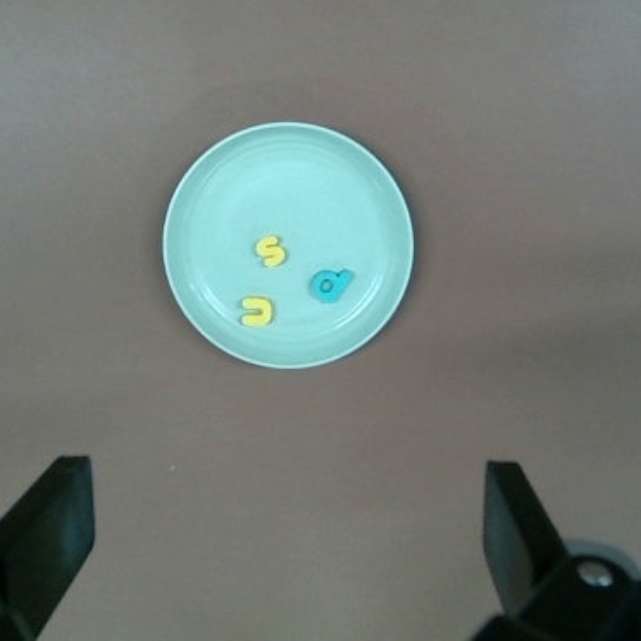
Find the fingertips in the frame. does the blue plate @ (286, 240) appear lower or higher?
higher
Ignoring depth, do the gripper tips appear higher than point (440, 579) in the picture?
yes
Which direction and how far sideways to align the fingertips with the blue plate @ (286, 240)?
left: 2.8 cm
